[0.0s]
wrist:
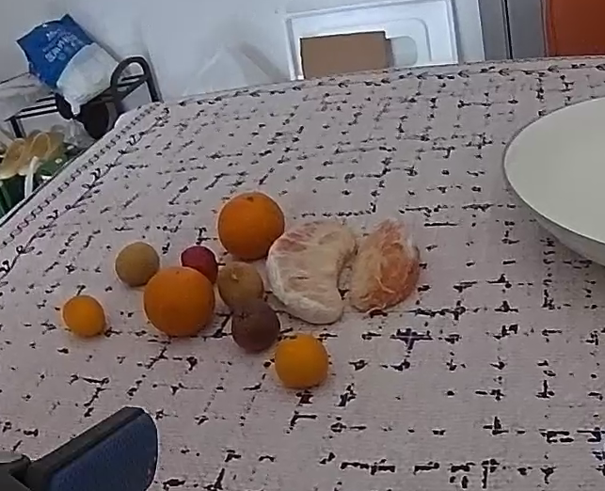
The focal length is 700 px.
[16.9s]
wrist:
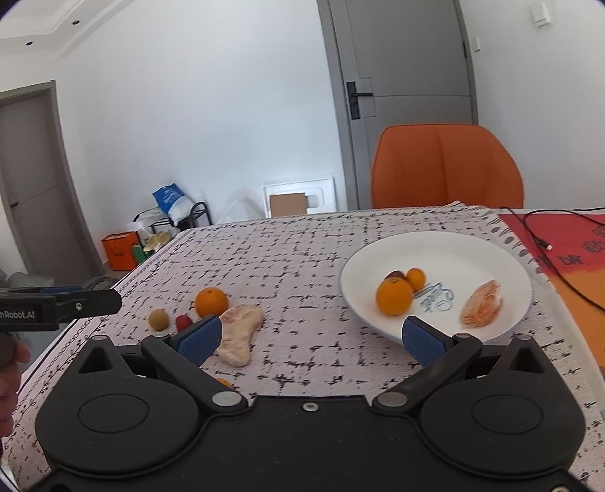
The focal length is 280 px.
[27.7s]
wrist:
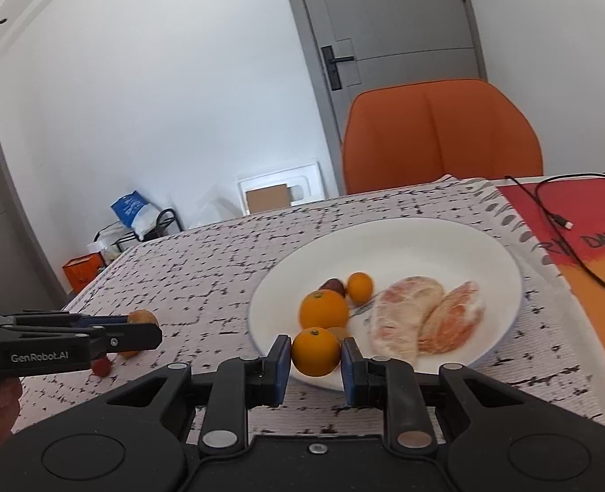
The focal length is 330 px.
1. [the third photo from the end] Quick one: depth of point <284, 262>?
About 38.4 cm
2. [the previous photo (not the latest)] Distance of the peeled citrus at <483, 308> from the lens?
About 22.3 cm
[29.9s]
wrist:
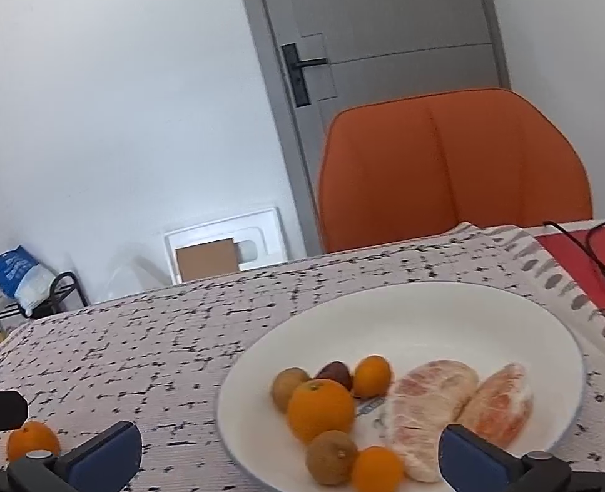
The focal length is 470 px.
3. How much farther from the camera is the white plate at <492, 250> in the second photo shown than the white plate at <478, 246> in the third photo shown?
4.2 cm
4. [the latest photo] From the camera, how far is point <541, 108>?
About 131.5 cm
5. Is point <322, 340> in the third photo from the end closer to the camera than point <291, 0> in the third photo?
Yes
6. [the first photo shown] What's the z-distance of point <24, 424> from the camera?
About 33.7 cm
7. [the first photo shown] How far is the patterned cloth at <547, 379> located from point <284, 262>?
About 15.8 cm
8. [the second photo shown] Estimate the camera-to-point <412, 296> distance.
About 28.8 cm
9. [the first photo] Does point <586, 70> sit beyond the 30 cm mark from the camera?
Yes
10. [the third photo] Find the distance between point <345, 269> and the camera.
About 29.8 cm
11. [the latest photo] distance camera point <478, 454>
About 9.3 cm
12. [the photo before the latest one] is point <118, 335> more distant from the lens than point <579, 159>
No
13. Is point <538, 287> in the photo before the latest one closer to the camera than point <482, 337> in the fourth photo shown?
Yes
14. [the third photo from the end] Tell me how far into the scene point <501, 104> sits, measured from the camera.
About 101.7 cm
